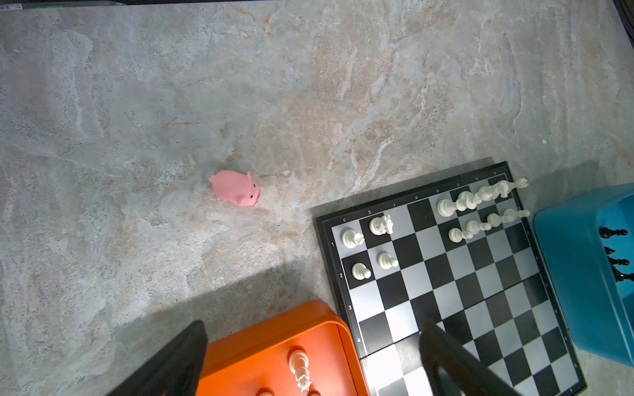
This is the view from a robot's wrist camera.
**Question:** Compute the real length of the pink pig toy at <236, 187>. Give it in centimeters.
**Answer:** close to 5 centimeters

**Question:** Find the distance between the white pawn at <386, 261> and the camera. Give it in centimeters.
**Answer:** Depth: 24 centimeters.

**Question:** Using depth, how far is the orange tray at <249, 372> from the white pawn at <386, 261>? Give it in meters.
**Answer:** The distance is about 0.17 meters.

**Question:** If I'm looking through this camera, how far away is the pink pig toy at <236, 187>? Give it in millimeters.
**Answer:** 218 millimeters, roughly.

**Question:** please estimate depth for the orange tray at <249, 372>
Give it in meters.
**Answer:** About 0.22 meters.

